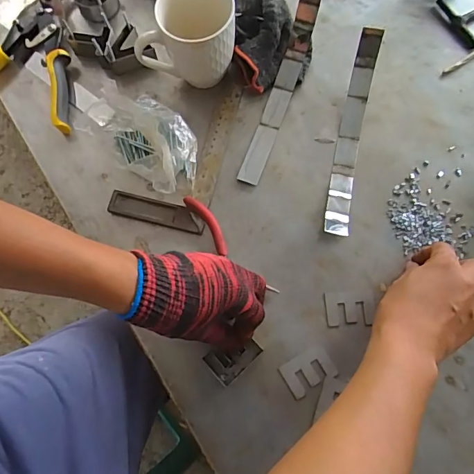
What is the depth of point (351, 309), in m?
0.45
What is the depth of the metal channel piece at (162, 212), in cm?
48.5
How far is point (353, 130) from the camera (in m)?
0.47
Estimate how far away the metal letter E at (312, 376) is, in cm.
44.1
